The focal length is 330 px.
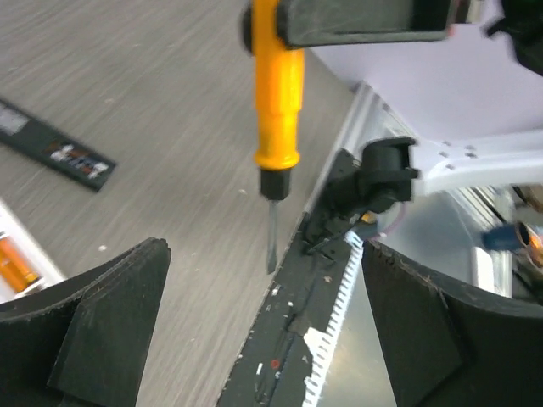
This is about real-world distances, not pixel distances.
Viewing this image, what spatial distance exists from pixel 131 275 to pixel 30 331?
0.149ft

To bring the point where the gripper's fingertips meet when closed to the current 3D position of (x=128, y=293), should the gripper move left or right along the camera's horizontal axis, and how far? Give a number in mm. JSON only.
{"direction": "left", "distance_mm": 43}

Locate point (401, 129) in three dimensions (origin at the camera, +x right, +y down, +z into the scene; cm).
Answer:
(28.5, -16.7, 73.0)

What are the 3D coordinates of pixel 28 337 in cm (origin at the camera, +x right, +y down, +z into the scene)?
(-4.6, 2.5, 6.2)

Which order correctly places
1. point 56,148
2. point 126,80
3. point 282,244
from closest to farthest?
point 56,148 → point 126,80 → point 282,244

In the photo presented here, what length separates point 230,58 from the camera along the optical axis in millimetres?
512

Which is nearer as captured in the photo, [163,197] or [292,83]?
[292,83]

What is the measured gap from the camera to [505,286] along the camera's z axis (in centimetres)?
76.7

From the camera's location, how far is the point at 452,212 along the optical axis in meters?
0.751

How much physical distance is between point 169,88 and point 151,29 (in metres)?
0.090

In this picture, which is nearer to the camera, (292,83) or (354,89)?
(292,83)

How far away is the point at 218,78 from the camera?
487mm

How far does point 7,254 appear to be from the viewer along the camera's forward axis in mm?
275

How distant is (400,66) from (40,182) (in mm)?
638

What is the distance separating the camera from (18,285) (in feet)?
0.899

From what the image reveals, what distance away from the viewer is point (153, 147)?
39.8cm

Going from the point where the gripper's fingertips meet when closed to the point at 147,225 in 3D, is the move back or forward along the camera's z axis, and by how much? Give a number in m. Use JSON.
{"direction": "forward", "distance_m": 0.218}

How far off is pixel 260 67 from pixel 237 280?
0.326 meters

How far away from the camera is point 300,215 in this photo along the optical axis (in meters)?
0.497

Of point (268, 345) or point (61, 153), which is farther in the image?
point (268, 345)

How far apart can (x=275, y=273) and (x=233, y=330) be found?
0.092m

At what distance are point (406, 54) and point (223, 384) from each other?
0.636m

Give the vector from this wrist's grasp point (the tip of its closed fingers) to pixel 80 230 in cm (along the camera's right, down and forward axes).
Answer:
(-18.7, 0.7, 17.9)

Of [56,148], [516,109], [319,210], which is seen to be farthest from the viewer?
[516,109]

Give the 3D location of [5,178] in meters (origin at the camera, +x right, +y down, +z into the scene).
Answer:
(-0.248, -0.025, 0.307)

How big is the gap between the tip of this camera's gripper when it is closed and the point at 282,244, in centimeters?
31.6

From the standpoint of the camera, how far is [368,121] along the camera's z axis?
0.672 m
